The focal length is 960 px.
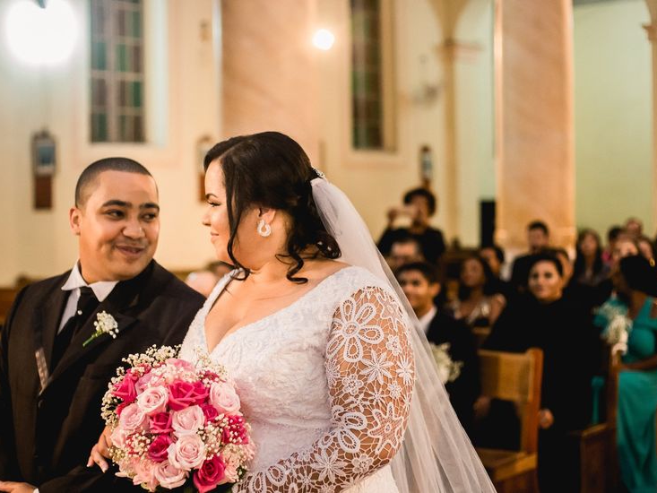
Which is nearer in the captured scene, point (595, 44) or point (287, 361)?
point (287, 361)

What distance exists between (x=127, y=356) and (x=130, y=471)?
2.10 ft

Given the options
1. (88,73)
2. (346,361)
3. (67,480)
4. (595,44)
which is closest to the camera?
(346,361)

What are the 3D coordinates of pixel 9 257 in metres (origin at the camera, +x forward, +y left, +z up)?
(11.46, 3.83, -0.13)

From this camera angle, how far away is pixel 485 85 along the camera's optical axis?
16454mm

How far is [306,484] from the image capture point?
2134 mm

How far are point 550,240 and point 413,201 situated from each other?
4.36ft

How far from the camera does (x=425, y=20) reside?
51.6 ft

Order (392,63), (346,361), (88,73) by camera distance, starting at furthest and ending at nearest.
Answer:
(392,63), (88,73), (346,361)

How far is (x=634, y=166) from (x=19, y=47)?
7257mm

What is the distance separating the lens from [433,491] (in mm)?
2652

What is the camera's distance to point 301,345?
2193mm

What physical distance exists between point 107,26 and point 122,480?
36.9 ft

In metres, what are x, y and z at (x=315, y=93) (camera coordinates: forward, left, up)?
(6.71, 0.09, 1.07)

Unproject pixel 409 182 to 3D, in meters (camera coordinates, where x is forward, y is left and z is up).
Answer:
(15.50, -1.30, 1.03)

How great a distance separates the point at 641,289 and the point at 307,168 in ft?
11.0

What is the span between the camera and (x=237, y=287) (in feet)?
8.19

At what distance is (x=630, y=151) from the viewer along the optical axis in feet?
25.8

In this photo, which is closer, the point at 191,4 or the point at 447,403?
the point at 447,403

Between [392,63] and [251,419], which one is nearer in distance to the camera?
[251,419]

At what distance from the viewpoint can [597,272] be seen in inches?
345

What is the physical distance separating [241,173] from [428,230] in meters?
6.30

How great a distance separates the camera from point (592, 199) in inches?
484
